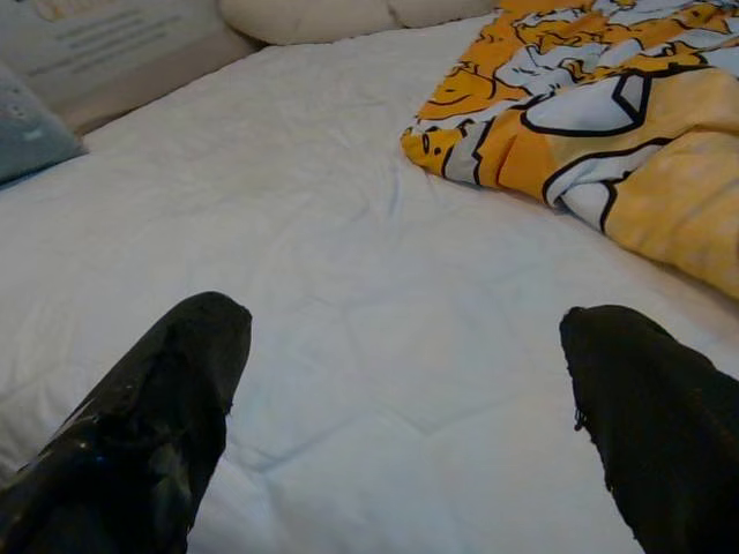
### Camera distance of the point at [604, 203] (inches)? Digits only.
13.1

### At which pixel can you see a cushion, and how far away, in inches?
[110, 47], 38.7 inches

### What is the depth value of the point at [540, 455] (inches)? Digits only.
9.0

